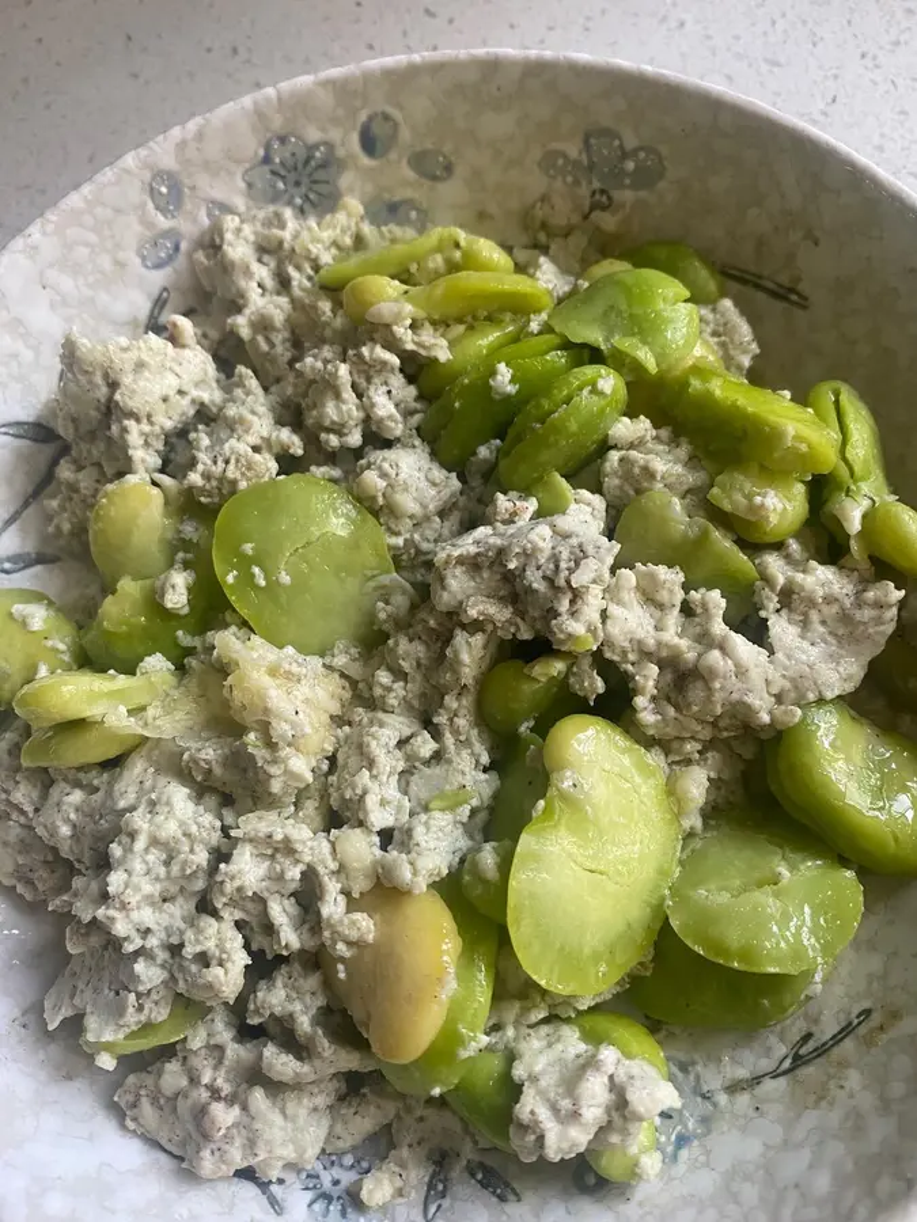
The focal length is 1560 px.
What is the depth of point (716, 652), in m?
0.14
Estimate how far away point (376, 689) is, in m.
0.15
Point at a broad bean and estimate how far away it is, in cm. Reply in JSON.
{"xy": [302, 562], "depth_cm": 15.4}
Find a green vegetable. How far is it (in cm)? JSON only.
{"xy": [591, 860], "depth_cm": 14.3}
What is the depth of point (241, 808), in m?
0.15
